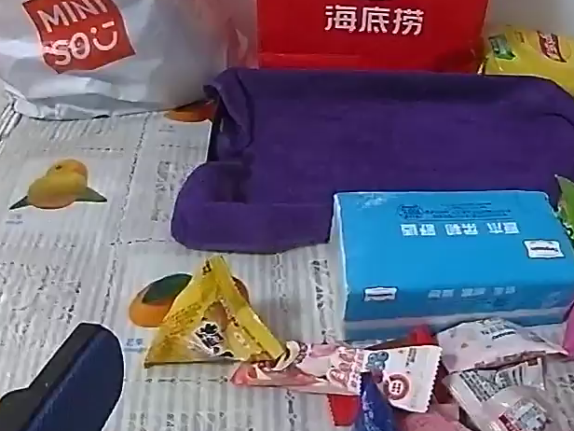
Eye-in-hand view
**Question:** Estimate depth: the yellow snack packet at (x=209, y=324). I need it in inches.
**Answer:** approx. 11.9 inches

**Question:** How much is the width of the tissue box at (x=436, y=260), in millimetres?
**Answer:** approx. 86 millimetres

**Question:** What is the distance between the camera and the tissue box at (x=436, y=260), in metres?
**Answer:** approx. 0.339 metres

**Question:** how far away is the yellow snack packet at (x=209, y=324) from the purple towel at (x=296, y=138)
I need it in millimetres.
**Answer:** approx. 249 millimetres

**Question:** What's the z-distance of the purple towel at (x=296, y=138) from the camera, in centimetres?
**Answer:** approx. 52.4 centimetres

